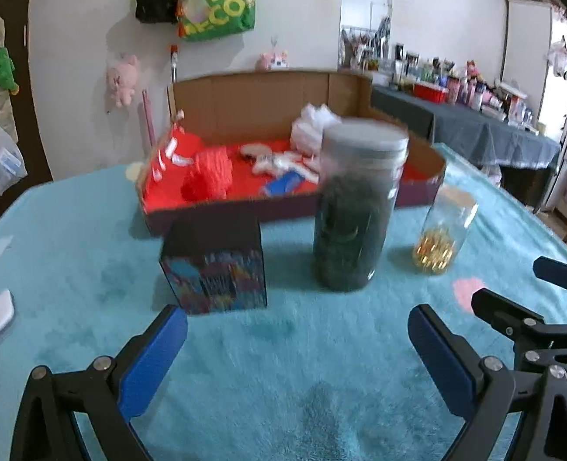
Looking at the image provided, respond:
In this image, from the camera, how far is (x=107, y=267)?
23.5cm

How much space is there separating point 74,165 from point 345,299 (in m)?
1.709

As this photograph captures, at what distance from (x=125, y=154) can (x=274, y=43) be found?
982mm

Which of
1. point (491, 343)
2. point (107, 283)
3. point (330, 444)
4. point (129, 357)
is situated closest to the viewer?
point (129, 357)

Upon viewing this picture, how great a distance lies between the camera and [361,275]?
0.207 m

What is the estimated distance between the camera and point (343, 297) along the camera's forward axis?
0.213 meters

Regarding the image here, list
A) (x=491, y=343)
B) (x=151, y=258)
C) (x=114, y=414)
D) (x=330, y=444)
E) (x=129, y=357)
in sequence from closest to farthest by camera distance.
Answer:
(x=114, y=414)
(x=129, y=357)
(x=330, y=444)
(x=491, y=343)
(x=151, y=258)

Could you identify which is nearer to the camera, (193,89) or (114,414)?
(114,414)

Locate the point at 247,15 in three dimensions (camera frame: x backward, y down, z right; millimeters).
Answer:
(-846, -892, -165)

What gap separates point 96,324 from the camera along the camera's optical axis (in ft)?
0.591

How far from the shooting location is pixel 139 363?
6.9 cm

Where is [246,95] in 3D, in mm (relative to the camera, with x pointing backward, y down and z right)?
(-430, -239, -69)

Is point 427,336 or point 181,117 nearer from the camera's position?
point 427,336

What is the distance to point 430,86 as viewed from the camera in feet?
3.032

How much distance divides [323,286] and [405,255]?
0.096m

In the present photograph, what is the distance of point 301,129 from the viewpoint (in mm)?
414

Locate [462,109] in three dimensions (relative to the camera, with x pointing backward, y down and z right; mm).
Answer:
(-920, -548, 802)

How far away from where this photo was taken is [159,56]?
0.996 metres

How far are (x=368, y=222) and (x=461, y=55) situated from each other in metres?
1.846

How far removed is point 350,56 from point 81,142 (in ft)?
5.115

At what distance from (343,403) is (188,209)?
0.705ft

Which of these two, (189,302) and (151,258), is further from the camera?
(151,258)

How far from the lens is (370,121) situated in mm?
448
